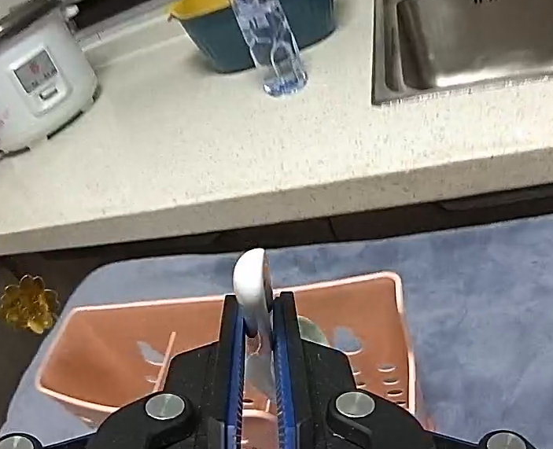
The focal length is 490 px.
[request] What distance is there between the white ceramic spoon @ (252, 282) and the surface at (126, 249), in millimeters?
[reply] 481
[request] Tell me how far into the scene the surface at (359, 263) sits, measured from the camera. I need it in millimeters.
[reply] 423
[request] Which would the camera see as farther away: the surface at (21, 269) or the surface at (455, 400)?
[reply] surface at (21, 269)
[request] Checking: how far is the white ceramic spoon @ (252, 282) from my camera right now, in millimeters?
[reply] 111
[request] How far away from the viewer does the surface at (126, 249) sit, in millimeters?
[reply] 560
